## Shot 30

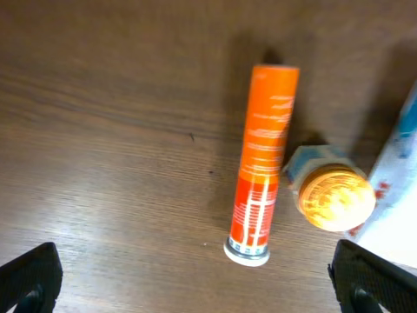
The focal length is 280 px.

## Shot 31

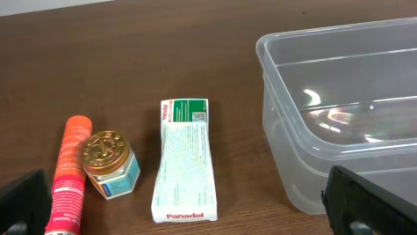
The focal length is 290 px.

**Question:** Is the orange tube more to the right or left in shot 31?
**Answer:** Left

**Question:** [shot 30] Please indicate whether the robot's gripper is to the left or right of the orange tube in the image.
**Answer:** Left

